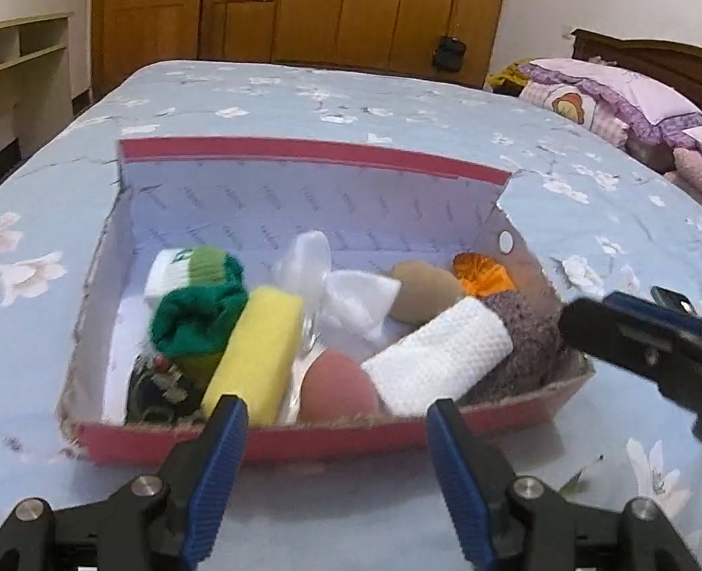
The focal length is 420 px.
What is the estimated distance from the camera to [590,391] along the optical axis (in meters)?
0.260

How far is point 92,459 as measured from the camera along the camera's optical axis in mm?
160

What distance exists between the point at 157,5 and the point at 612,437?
11.461 feet

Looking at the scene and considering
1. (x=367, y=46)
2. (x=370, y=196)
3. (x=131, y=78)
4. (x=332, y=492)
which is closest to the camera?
(x=332, y=492)

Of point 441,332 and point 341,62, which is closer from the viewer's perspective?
point 441,332

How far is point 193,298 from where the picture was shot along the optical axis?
0.595 feet

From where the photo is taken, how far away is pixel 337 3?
2.302 meters

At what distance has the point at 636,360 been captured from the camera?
0.350ft

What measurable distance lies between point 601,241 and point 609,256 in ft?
0.155

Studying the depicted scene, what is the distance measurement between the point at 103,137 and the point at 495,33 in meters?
3.115

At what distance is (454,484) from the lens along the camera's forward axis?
0.088 metres

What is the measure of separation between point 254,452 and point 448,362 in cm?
10.9

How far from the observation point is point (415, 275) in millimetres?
253

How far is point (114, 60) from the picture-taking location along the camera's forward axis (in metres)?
2.542

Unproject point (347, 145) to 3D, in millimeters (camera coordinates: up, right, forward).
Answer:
(90, -2, 256)

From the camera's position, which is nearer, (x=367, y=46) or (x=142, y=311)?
(x=142, y=311)

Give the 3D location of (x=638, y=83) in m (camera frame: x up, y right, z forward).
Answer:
(0.705, 1.001, 1.056)

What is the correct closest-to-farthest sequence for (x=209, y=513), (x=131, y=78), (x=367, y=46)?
1. (x=209, y=513)
2. (x=131, y=78)
3. (x=367, y=46)

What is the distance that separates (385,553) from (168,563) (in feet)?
0.452

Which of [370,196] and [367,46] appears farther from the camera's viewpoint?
[367,46]

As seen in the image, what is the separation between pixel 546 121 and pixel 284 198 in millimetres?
1154

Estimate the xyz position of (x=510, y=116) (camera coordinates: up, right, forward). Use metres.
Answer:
(0.487, 0.461, 1.063)

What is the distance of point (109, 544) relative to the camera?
5.3 cm
